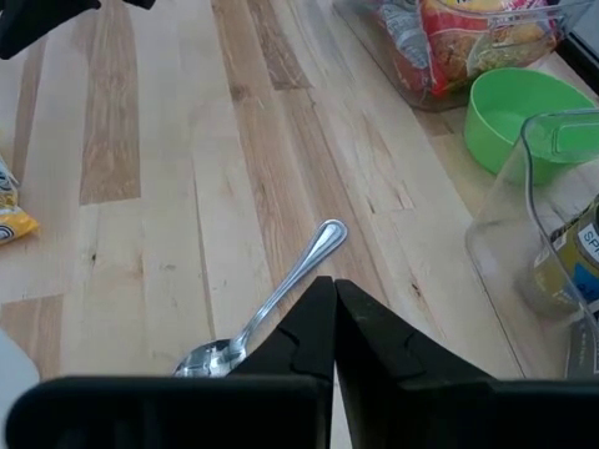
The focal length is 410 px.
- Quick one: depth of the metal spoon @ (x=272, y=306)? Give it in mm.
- 279mm
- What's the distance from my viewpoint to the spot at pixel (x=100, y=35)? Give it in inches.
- 17.2in
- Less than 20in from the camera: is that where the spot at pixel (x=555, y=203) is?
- yes
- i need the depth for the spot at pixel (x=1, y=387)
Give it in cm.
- 19.3cm
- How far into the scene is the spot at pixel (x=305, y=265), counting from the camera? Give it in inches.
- 11.7in
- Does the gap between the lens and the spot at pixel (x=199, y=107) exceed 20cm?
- yes
